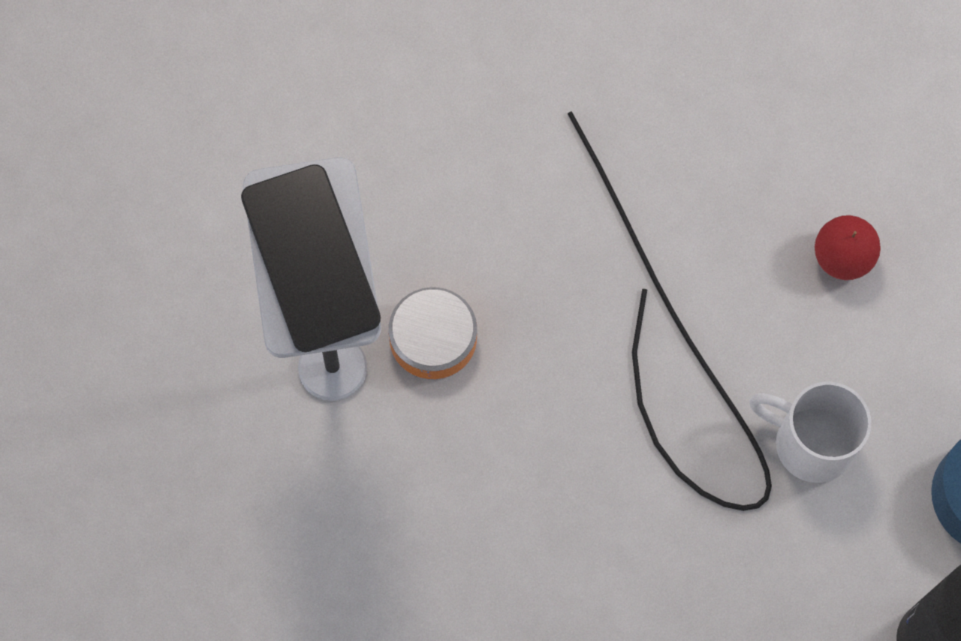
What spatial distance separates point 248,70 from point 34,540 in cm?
52.1

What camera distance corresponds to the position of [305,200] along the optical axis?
1.607 metres

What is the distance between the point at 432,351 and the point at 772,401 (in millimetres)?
324

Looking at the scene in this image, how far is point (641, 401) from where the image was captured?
1.872 meters

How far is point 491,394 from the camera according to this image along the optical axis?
1.878 m

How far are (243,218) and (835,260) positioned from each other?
0.581 meters

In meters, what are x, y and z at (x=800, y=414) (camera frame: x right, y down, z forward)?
(0.307, 0.090, 1.870)

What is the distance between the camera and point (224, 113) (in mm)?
1974

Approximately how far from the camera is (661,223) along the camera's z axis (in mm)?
1939

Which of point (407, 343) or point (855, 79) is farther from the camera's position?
point (855, 79)

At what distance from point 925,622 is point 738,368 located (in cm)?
32.3

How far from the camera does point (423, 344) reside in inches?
73.11

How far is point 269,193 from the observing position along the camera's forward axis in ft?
5.278

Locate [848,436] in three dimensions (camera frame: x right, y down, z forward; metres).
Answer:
(0.351, 0.111, 1.863)

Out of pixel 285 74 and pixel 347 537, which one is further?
pixel 285 74

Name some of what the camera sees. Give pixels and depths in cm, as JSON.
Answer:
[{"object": "phone", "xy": [310, 258], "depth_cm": 159.0}]

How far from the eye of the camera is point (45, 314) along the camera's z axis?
1.900 m
